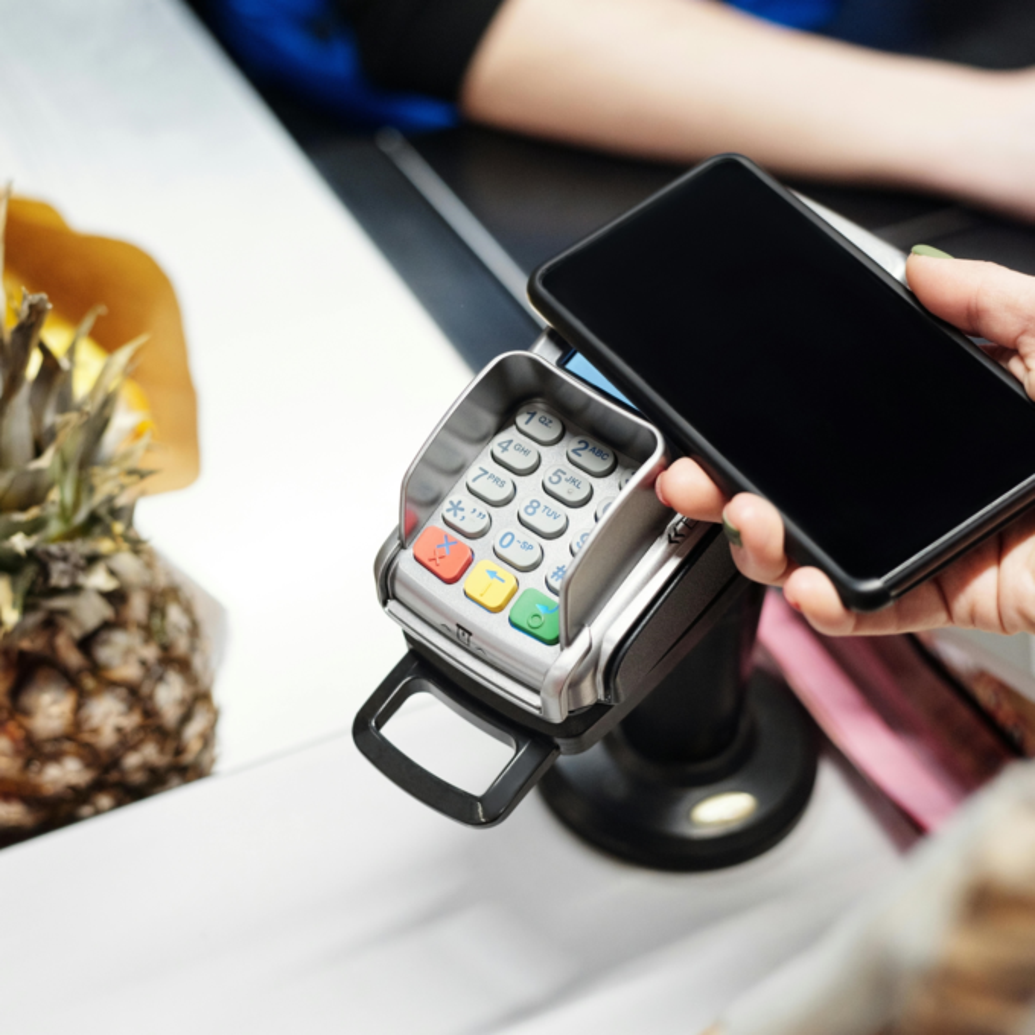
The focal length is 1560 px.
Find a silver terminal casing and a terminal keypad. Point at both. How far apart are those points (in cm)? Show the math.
Silver terminal casing: at (589, 570), depth: about 53.2 cm
Terminal keypad: at (522, 519), depth: about 55.5 cm
Gap across the image: about 2.9 cm
Depth gap = 55.5 - 53.2 = 2.3 cm
Distance = sqrt(gap across the image^2 + depth gap^2) = sqrt(2.9^2 + 2.3^2) = 3.7 cm
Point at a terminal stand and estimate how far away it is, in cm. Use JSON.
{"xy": [696, 761], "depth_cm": 69.6}
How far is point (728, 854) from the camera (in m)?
0.688
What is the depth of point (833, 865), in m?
0.695
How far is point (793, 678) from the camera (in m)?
0.752
